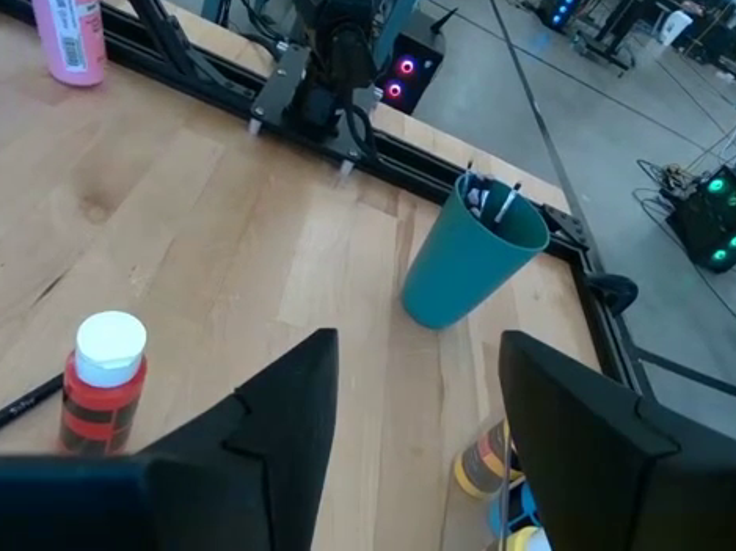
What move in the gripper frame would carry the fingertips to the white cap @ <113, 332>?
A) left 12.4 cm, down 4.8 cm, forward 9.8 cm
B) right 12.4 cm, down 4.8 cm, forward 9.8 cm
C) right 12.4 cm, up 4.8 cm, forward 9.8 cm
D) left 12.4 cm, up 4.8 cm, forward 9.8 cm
A
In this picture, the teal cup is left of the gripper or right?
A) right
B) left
A
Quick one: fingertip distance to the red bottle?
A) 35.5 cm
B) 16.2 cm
B
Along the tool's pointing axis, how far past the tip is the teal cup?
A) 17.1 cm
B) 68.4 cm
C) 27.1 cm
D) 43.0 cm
C
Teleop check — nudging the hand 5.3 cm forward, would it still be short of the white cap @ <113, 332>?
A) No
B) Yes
B
